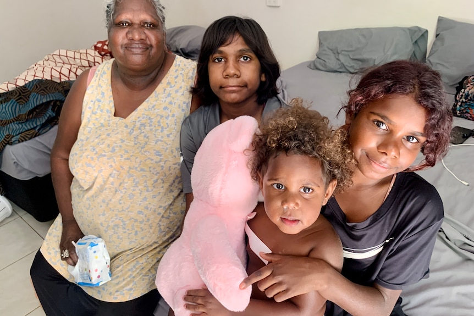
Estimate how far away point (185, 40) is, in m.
2.52
